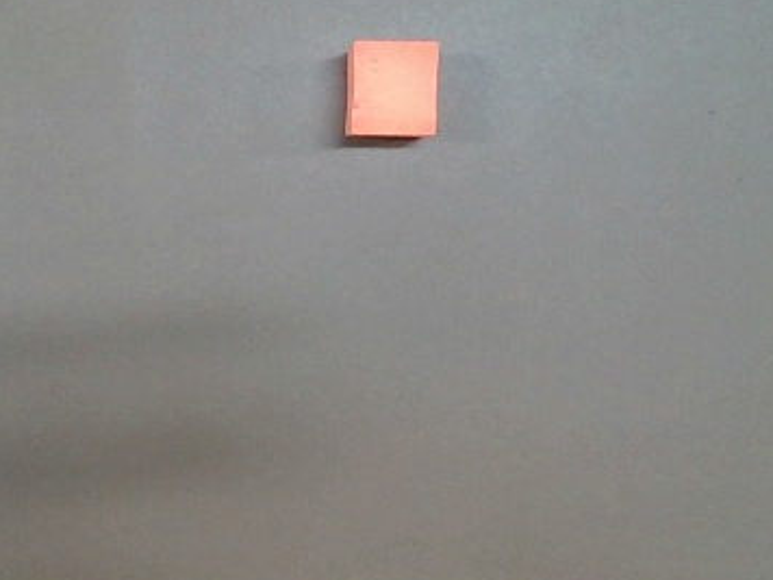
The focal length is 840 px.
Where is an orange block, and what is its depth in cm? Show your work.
Pixel: (394, 90)
Edges: (391, 40), (391, 140)
Apparent size = 140 - 40 = 100 px
Real size ≈ 6.8 cm
Depth = focal length × real size / apparent size = 840 × 6.8 / 100 = 57.1 cm
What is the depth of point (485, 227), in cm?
65.6
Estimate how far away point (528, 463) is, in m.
0.694
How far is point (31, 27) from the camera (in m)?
0.628
